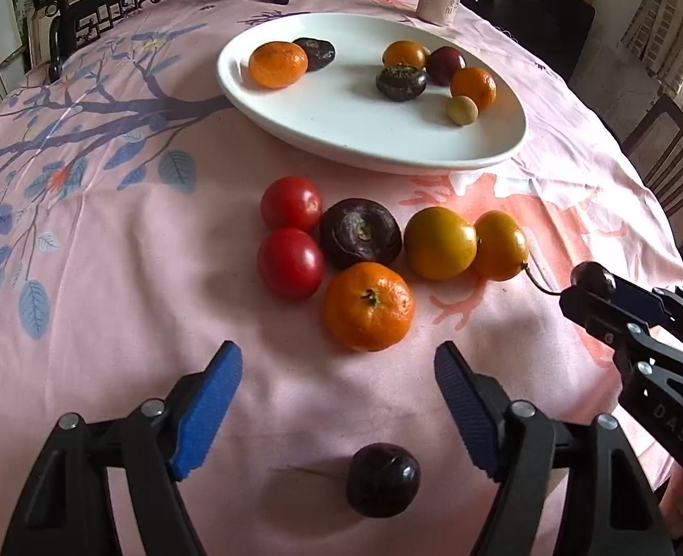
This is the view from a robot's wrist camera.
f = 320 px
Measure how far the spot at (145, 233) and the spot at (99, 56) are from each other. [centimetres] About 36.2 cm
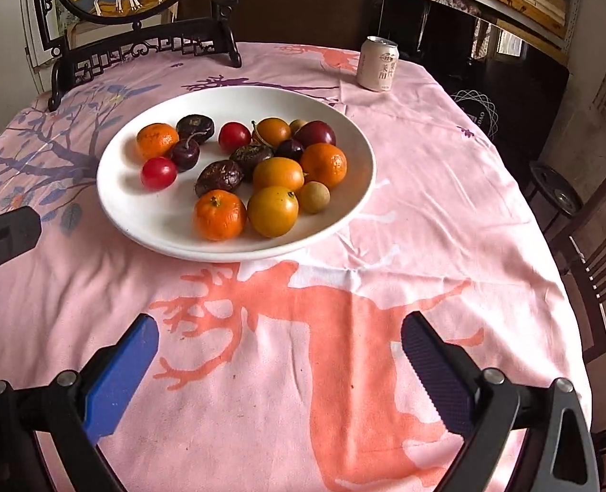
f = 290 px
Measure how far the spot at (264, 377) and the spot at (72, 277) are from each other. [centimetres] About 16.9 cm
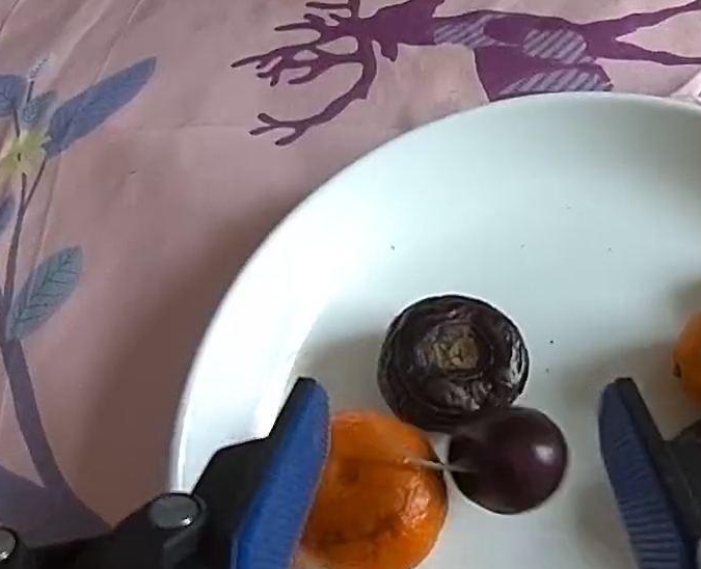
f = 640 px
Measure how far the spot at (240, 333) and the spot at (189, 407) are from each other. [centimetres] About 2.6 cm
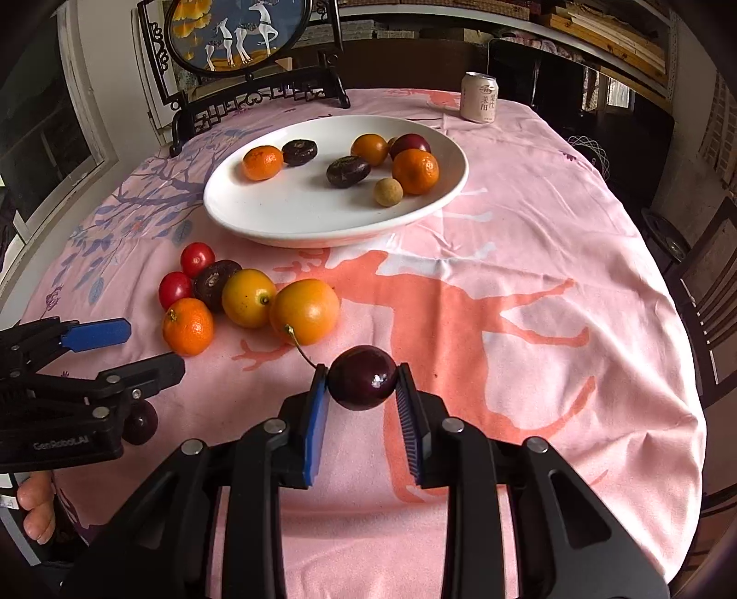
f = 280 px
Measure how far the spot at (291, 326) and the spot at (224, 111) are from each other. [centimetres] About 59.3 cm
